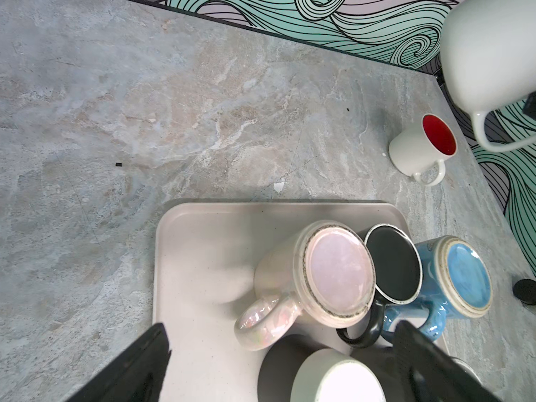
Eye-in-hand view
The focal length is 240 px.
In the wrist camera view, aligning the jaws with the black handle at x=370, y=335 takes a move of 92 millimetres to the right and 139 millimetres down.
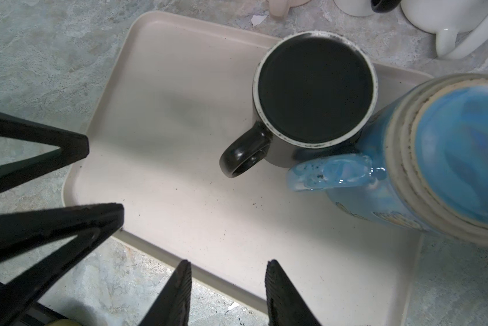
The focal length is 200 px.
In the wrist camera view, aligning the jaws with the blue glazed mug at x=420, y=177 takes a move of 98 millimetres to the right and 36 millimetres up.
